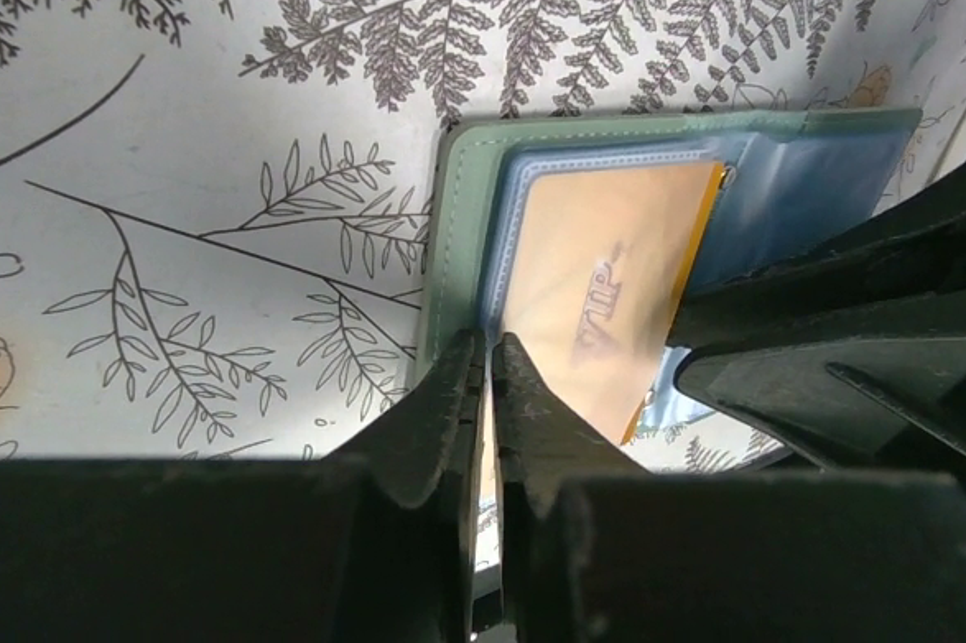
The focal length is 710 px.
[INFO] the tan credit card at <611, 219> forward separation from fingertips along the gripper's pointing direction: 0.023 meters
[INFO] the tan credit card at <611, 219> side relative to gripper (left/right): right
